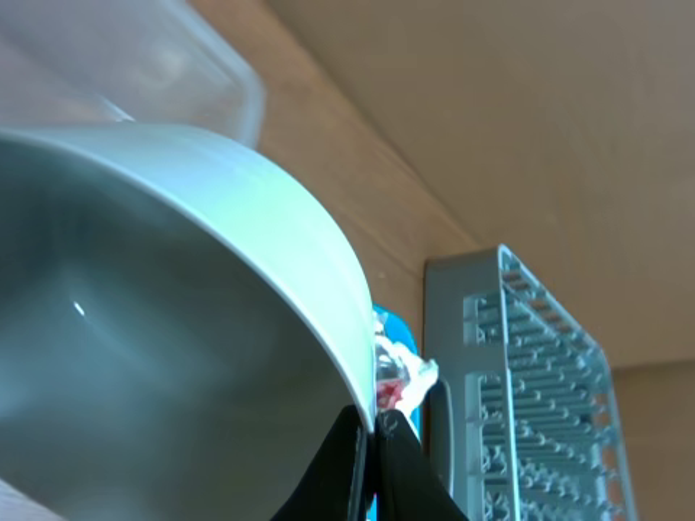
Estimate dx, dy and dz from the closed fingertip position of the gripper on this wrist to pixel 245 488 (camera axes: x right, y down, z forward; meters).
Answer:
(-0.031, 0.026, 0.029)

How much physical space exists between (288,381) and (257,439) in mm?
18

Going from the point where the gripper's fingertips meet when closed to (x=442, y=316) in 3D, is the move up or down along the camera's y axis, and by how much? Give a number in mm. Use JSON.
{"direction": "down", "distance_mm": 34}

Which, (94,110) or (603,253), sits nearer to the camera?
(94,110)

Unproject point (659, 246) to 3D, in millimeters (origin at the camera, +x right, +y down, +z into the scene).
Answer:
(506, -22, 731)

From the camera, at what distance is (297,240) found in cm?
8.7

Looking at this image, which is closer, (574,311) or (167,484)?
(167,484)

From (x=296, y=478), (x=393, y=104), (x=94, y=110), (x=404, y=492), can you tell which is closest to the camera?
(x=404, y=492)

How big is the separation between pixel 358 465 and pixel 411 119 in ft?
1.878

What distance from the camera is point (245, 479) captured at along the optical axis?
4.97 inches

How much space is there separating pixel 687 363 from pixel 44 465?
131.1 cm

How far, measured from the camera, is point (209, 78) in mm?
300

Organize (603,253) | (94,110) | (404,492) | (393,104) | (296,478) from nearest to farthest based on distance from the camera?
(404,492)
(296,478)
(94,110)
(393,104)
(603,253)

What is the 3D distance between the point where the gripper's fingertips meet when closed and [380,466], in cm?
2.0

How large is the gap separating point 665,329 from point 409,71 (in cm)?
81.6

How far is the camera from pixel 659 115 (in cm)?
53.3

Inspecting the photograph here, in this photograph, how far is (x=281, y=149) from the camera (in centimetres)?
46.4

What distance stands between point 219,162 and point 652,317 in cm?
106.2

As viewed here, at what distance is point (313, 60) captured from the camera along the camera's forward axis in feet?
1.780

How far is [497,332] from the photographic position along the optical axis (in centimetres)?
52.2

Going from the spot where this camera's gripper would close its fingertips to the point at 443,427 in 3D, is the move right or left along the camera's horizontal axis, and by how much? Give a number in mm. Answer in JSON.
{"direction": "right", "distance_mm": 102}

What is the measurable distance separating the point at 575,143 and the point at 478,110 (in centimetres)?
13.8

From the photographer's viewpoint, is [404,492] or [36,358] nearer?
[404,492]

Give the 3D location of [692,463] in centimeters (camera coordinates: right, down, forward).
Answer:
(76.2, 44.9, 98.6)

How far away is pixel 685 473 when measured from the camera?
987 mm

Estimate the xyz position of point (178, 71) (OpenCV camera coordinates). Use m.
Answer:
(-0.105, -0.118, 0.299)

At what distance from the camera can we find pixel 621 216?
2.249 feet
